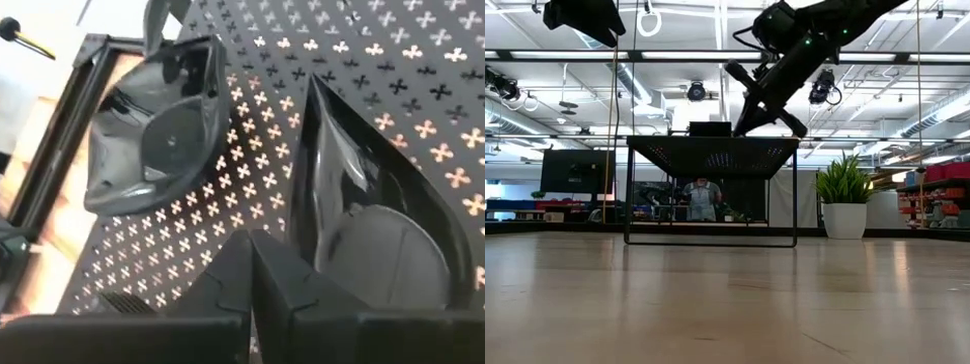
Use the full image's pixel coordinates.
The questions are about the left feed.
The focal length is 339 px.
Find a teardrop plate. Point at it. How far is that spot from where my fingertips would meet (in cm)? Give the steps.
Where the fingertips would meet: pixel (251, 243), depth ~ 10.9 cm
Teardrop plate: pixel (387, 235), depth ~ 11.0 cm
Forward = object depth - fingertip depth = 11.0 - 10.9 = 0.1 cm
Right of the fingertips ~ 4.5 cm
Down from the fingertips ~ -0.2 cm
Distance = sqrt(forward**2 + right**2 + down**2) = sqrt(0.1**2 + 4.5**2 + (-0.2)**2) = 4.5 cm
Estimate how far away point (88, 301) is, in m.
0.209
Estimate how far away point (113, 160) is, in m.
0.184
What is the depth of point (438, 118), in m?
0.132
